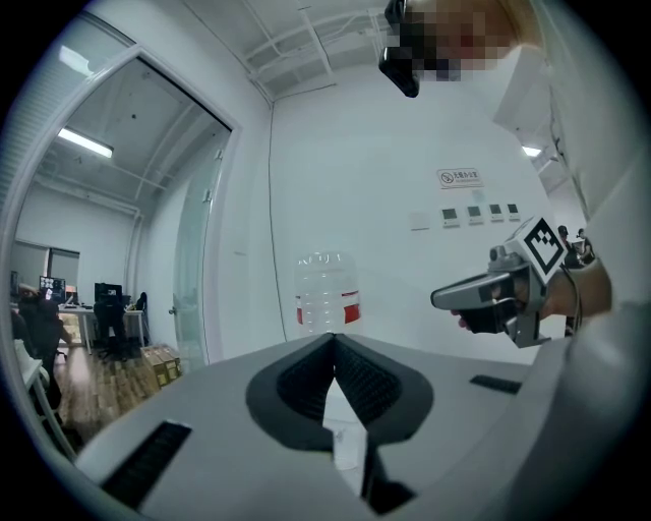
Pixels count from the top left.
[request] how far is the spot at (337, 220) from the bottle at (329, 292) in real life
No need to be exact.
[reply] Approx. 42 centimeters
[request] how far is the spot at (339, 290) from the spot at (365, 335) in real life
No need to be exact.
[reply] Approx. 33 centimeters
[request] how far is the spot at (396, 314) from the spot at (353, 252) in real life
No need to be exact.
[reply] Approx. 35 centimeters
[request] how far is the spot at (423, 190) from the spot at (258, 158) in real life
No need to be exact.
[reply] Approx. 119 centimeters
